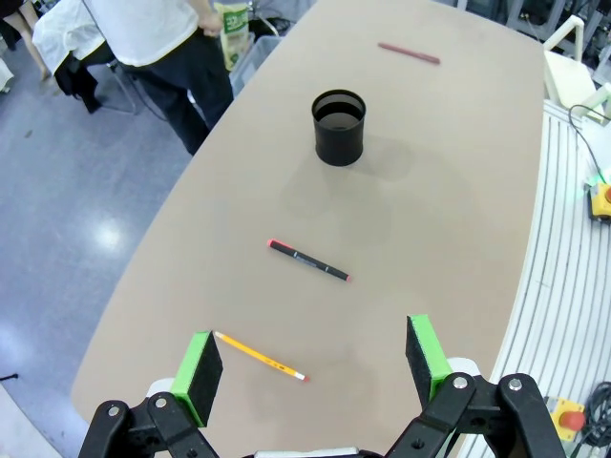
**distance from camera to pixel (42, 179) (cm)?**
186.2 centimeters

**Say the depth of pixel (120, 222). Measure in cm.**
166.0 centimeters

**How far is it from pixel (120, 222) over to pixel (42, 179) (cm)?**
90.6 centimeters

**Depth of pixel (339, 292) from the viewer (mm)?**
502 millimeters

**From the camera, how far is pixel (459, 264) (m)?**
0.498 meters

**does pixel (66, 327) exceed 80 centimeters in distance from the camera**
yes

